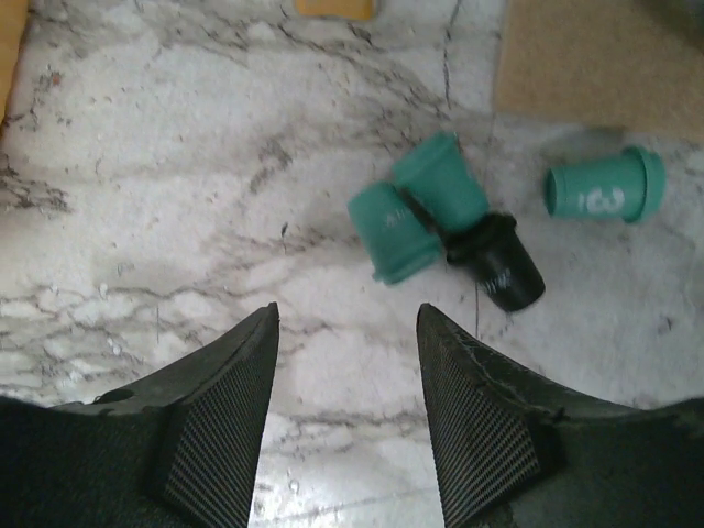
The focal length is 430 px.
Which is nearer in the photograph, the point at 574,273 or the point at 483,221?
the point at 483,221

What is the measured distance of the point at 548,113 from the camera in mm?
214

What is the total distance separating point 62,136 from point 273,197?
0.12m

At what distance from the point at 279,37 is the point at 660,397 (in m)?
0.27

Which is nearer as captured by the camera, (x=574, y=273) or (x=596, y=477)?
(x=596, y=477)

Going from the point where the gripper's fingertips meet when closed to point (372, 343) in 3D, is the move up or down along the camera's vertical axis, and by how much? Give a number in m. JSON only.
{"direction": "down", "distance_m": 0.022}

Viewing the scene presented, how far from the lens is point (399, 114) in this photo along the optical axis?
0.22m

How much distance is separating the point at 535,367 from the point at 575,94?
0.458 feet

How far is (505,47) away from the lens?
0.707 feet

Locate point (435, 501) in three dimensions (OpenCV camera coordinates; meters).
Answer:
(0.042, 0.123, 0.224)

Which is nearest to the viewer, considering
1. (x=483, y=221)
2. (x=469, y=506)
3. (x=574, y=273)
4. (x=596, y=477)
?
(x=596, y=477)

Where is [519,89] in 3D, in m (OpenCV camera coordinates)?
(0.083, -0.088, 0.214)

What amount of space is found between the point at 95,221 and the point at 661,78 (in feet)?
0.97

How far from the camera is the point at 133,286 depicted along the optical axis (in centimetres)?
22.7

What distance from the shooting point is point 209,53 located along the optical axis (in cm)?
22.5

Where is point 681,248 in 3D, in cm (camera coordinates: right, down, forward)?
(16.8, -0.9, 21.9)

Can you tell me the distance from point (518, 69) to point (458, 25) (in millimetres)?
39

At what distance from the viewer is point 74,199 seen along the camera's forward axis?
227 mm

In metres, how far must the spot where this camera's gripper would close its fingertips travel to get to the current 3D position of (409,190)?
0.08

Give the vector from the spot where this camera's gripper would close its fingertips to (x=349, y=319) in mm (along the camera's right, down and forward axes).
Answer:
(3, 10, 75)

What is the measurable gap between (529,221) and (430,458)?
0.436 feet

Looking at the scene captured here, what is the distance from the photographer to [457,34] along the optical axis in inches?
8.69

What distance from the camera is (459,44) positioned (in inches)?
8.70

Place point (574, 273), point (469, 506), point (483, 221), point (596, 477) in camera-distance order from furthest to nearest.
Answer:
1. point (574, 273)
2. point (483, 221)
3. point (469, 506)
4. point (596, 477)

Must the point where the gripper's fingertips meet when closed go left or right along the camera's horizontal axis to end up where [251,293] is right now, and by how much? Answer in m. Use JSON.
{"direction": "left", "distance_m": 0.048}

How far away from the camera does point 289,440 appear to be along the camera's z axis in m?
0.23

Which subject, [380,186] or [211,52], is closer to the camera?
[380,186]
